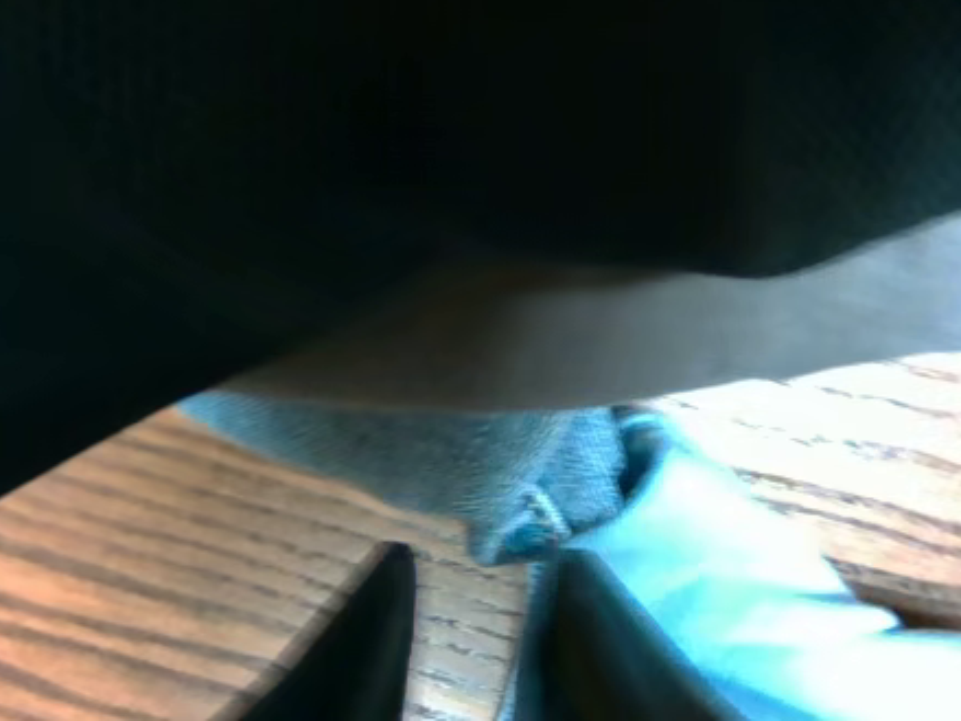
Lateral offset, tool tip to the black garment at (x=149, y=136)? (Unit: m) Should be 0.020 m left.
